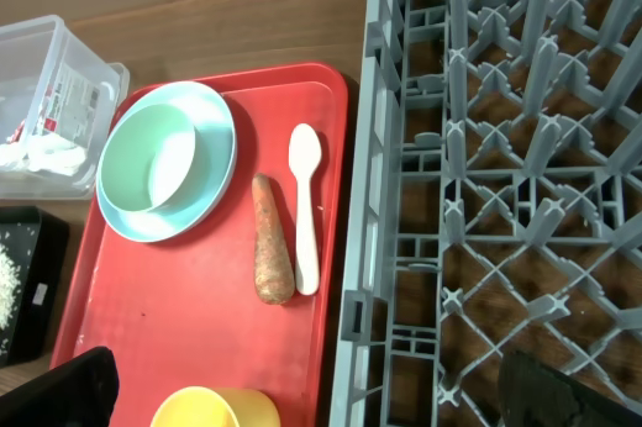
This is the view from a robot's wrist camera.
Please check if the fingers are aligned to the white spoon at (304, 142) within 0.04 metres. yes
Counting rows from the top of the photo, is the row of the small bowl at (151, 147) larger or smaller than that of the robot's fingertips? smaller
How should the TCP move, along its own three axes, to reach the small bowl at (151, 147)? left: 0.18 metres; down: 0.04 metres; forward: 0.37 metres
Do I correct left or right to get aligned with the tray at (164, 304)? left
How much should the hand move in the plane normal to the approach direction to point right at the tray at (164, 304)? left: 0.15 metres; down: 0.17 metres
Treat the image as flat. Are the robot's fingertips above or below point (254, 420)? above
